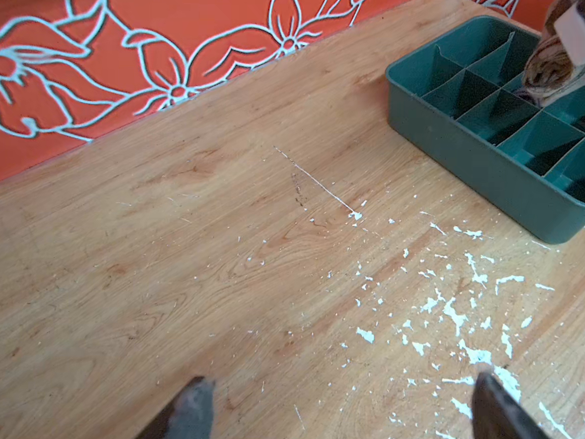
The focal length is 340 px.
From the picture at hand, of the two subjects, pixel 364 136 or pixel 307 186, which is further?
pixel 364 136

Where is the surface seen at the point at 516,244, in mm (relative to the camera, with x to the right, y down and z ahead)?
(265, 28, 370)

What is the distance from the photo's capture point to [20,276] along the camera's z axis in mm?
456

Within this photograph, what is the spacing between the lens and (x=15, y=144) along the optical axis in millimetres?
555

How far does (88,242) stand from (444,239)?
17.56 inches

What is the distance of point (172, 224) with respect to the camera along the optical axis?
46.5 cm

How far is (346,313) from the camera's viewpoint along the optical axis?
0.363 meters

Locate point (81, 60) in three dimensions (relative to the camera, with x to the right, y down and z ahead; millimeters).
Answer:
(-302, -219, 526)

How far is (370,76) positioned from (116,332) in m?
0.513

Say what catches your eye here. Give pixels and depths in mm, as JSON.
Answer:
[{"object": "green divided tray", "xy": [498, 164], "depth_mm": 355}, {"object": "roll", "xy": [548, 70], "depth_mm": 249}]

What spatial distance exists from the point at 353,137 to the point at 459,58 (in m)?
0.225

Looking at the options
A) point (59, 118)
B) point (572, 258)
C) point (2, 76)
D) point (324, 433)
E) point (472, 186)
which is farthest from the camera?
point (59, 118)

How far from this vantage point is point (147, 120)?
1.944 ft

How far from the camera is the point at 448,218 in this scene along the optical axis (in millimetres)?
404

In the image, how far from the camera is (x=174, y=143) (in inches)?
21.75

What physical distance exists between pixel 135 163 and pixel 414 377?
1.537 feet

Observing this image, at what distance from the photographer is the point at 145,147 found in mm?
555

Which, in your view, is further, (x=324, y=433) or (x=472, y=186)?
(x=472, y=186)
